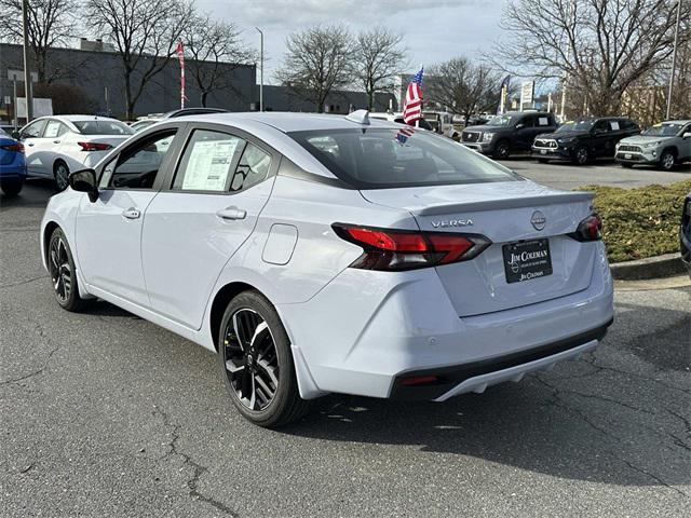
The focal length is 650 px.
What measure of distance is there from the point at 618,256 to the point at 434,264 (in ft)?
15.7

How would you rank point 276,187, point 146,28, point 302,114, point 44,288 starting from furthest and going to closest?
point 146,28 > point 44,288 > point 302,114 > point 276,187

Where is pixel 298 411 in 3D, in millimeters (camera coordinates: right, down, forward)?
(-234, 761, 3219)

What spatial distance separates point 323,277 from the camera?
2865mm

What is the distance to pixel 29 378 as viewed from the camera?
13.1ft

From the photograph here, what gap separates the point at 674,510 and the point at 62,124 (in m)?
12.9

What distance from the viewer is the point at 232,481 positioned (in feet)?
9.44

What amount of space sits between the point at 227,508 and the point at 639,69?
3638cm

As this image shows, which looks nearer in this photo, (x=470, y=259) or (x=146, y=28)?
(x=470, y=259)

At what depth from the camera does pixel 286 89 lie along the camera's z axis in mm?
64062

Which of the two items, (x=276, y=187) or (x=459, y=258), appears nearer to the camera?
(x=459, y=258)

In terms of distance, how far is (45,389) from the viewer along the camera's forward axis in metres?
3.85

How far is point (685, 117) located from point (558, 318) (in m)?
37.4

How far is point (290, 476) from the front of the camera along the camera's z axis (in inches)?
115

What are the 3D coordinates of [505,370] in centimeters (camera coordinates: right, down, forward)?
(72, 50, 291)

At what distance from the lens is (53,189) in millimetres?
14188

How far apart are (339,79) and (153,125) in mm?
59793

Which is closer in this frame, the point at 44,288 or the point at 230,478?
the point at 230,478

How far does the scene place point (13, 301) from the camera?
18.7ft

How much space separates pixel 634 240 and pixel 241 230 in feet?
18.4

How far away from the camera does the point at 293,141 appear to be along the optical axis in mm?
3443

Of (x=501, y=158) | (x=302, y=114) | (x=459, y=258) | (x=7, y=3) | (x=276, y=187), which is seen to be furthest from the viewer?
(x=7, y=3)

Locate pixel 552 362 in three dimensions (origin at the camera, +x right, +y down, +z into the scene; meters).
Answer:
(0.99, 0.49, 3.10)
